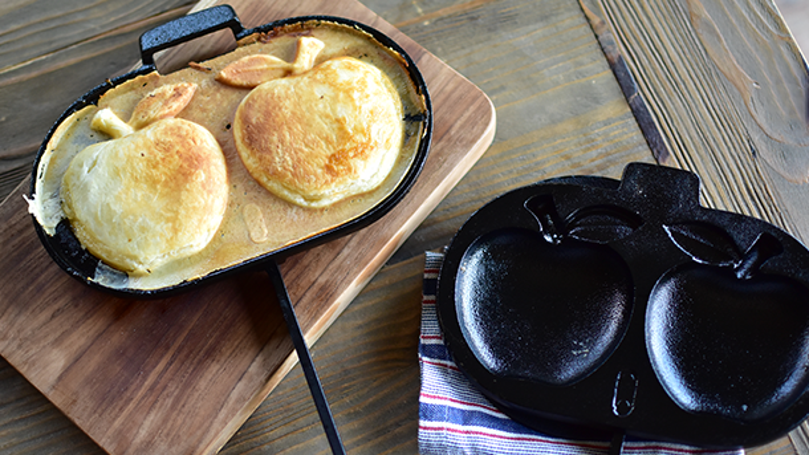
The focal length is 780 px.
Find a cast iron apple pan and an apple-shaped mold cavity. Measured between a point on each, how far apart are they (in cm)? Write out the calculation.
Cast iron apple pan: pixel (186, 33), depth ≈ 44.5 cm
Apple-shaped mold cavity: pixel (543, 300), depth ≈ 43.6 cm
Offset across the image ≈ 25.3 cm
Depth offset = 44.5 - 43.6 = 0.9 cm
Total distance = sqrt(offset across the image^2 + depth offset^2) = sqrt(25.3^2 + 0.9^2) = 25.3 cm
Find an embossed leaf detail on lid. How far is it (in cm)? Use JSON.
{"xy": [602, 223], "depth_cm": 44.2}
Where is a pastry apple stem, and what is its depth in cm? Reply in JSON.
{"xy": [271, 65], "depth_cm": 43.5}
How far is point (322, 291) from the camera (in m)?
0.447
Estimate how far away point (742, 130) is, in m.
0.506
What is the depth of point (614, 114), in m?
0.505
